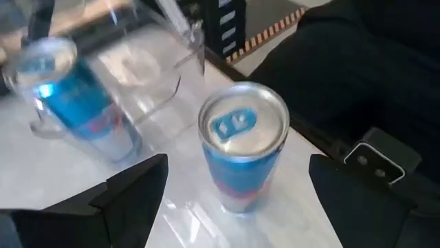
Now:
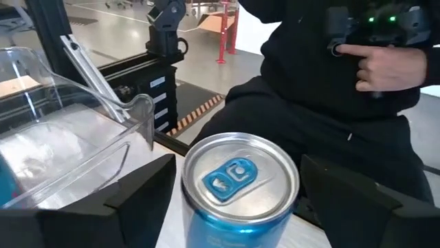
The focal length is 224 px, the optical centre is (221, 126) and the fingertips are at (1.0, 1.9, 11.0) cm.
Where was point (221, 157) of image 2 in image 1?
[230, 106]
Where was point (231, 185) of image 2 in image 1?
[233, 130]
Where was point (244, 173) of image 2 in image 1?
[244, 121]
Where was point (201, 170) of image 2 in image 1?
[213, 114]
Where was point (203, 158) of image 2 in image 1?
[217, 104]
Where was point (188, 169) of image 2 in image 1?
[204, 113]
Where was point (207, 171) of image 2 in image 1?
[217, 116]
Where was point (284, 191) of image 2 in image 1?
[274, 135]
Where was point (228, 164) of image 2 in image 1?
[233, 113]
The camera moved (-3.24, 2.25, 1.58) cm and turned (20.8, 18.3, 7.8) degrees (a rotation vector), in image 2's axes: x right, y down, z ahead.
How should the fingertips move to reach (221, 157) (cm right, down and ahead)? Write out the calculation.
In image 1: (230, 106)
Lens distortion: small
Without the rotation = (230, 106) rotated by (-20.8, -18.3, -7.8) degrees = (158, 194)
Disparity in x = 158 - 221 = -63 px
Pixels from centre = 158 - 221 = -63 px
Depth = (focal length × move right - pixels from centre × move ahead) / disparity = (224 × (-3.24) - (-63) × 1.58) / (-63) = (-725.76 - (-99.54)) / (-63) = -626.22 / (-63) = 9.9 cm
Right of the camera = (x - centre x) × depth / focal length = (221 - 221) × 9.9 / 224 = 0.0 cm
Down from the camera = (y - centre y) × depth / focal length = (157 - 126) × 9.9 / 224 = 1.4 cm
Offset = (right, down, depth) - fingertips = (0.0, 1.4, 9.9) - (1.0, 1.9, 11.0) = (-1.0, -0.5, -1.1) cm
Between the fingers? yes
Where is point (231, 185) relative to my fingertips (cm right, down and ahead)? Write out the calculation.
In image 1: (233, 130)
Lens distortion: small
Without the rotation = (233, 130) rotated by (-20.8, -18.3, -7.8) degrees = (164, 221)
Disparity in x = 164 - 231 = -67 px
Pixels from centre = 164 - 221 = -57 px
Depth = (focal length × move right - pixels from centre × move ahead) / disparity = (224 × (-3.24) - (-57) × 1.58) / (-67) = (-725.76 - (-90.06)) / (-67) = -635.7 / (-67) = 9.5 cm
Right of the camera = (x - centre x) × depth / focal length = (231 - 221) × 9.5 / 224 = 0.4 cm
Down from the camera = (y - centre y) × depth / focal length = (185 - 126) × 9.5 / 224 = 2.5 cm
Offset = (right, down, depth) - fingertips = (0.4, 2.5, 9.5) - (1.0, 1.9, 11.0) = (-0.6, 0.6, -1.5) cm
Between the fingers? yes
